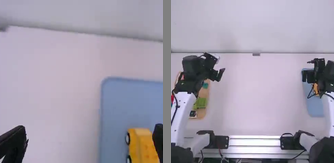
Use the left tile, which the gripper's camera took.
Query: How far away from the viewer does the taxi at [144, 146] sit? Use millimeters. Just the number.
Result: 259
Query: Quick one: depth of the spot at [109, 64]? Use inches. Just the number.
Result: 16.1
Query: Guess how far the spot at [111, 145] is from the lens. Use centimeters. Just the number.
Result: 31.0
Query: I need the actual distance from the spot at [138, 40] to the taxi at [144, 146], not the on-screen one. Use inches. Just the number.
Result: 13.4
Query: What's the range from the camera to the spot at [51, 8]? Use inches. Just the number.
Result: 16.3
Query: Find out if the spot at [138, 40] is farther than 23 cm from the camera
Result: Yes
